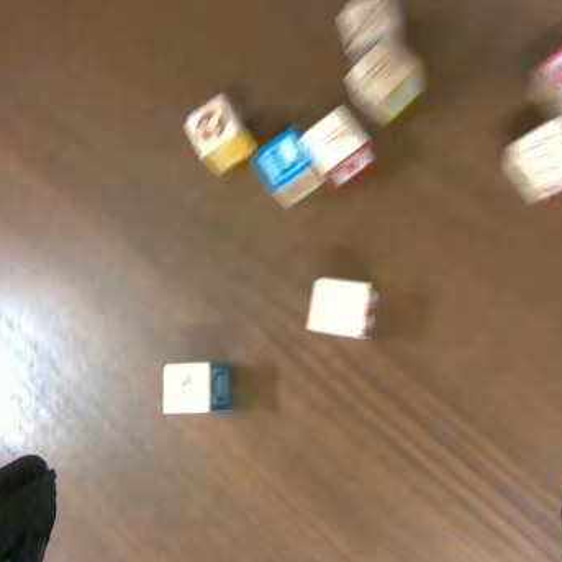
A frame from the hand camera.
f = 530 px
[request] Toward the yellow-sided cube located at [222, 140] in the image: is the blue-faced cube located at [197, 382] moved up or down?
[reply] up
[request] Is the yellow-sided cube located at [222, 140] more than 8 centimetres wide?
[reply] no
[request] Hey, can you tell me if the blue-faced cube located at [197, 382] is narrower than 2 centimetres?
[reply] no
